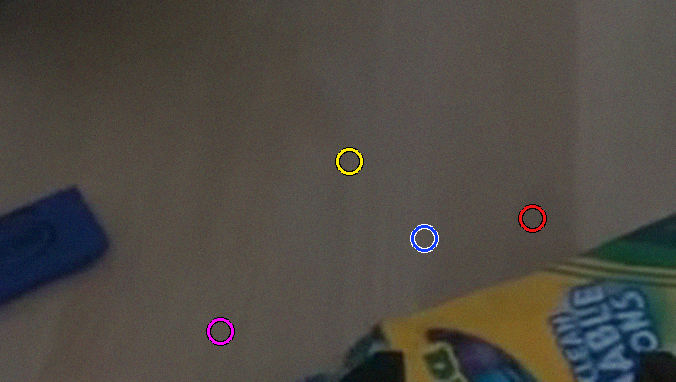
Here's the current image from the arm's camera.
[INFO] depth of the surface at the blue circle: 247 mm.
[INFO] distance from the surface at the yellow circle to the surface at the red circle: 59 mm.
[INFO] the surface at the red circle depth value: 254 mm.
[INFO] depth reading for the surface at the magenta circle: 227 mm.
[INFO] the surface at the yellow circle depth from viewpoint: 257 mm.
